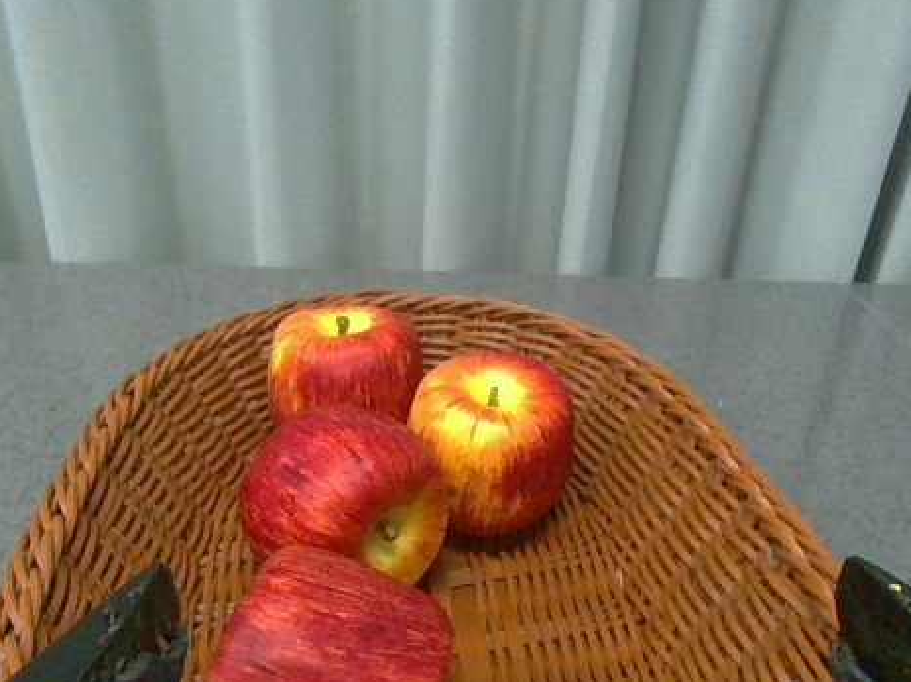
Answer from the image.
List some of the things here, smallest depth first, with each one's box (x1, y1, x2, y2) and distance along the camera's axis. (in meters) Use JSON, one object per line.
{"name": "red apple", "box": [238, 405, 447, 584], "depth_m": 0.247}
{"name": "red apple", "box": [409, 350, 575, 535], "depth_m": 0.289}
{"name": "red apple", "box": [268, 307, 423, 425], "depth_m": 0.321}

